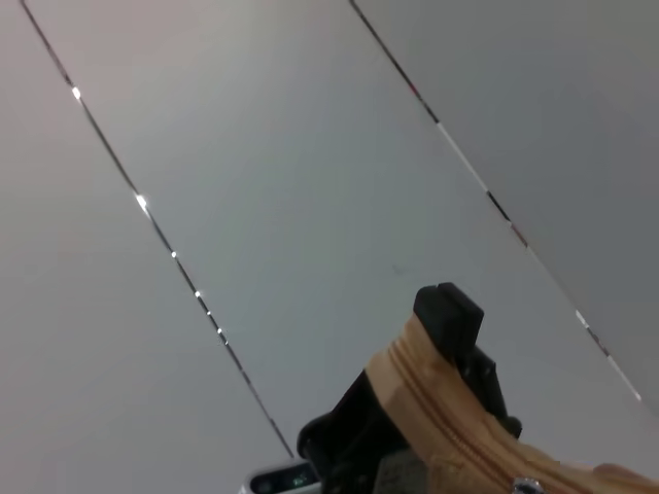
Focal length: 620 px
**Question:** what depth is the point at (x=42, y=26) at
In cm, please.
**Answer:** approximately 87.5 centimetres

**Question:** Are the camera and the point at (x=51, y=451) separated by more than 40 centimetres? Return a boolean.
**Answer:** true

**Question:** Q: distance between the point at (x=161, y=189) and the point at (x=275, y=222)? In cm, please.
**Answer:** approximately 15.7 centimetres

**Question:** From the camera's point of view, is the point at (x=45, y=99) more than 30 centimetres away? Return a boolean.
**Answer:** true

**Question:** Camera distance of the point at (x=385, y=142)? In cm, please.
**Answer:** approximately 86.6 centimetres

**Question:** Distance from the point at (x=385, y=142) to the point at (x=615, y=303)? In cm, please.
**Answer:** approximately 36.6 centimetres

